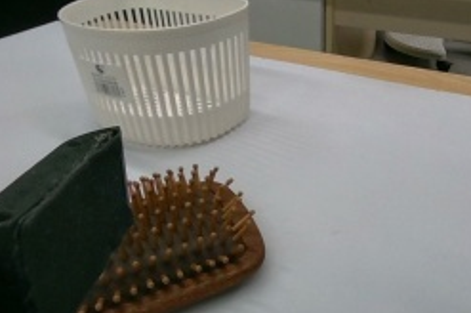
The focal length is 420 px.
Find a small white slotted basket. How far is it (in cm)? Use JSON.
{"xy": [157, 41], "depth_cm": 28.3}
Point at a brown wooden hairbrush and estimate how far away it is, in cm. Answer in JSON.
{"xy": [189, 254], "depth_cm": 20.6}
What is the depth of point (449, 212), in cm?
25.7
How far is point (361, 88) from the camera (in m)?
0.417
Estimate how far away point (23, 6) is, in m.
1.434
